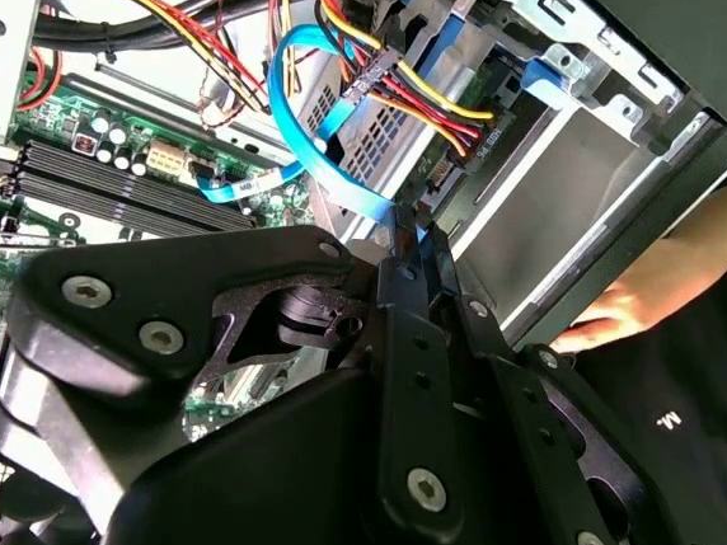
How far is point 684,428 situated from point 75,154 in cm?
70.8

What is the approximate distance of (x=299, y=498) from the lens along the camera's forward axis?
64mm

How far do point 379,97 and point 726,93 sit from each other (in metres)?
0.119

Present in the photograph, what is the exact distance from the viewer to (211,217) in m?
0.323

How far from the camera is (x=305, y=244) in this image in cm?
11.1

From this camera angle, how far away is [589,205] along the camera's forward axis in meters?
0.227

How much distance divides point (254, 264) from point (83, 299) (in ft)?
0.104

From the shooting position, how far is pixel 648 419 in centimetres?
65.0

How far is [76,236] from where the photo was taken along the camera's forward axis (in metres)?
0.318

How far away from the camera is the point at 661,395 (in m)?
0.640

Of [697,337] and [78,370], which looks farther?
[697,337]

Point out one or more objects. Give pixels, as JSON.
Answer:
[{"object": "blue ribbon cable", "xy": [280, 103]}]

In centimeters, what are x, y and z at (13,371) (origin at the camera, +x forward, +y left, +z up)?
(7.2, 5.0, -1.4)

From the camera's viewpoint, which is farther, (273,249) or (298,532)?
(273,249)

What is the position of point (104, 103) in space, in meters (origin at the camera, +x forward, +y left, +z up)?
(0.274, 0.140, 0.092)

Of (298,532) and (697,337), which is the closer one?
(298,532)

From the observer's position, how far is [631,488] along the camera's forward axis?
9.4 centimetres

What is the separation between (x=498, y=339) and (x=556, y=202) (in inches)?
6.03
